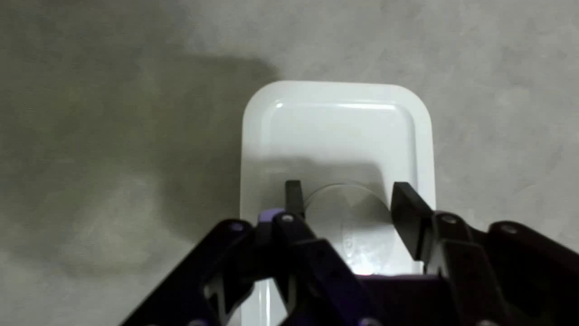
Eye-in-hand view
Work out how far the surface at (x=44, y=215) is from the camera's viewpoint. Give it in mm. about 303 mm
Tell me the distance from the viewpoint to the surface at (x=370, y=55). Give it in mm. about 356 mm
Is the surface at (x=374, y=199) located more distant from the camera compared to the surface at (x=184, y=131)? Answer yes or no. no
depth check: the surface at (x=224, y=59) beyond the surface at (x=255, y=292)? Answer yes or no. yes
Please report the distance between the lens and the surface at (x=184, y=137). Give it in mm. about 324 mm
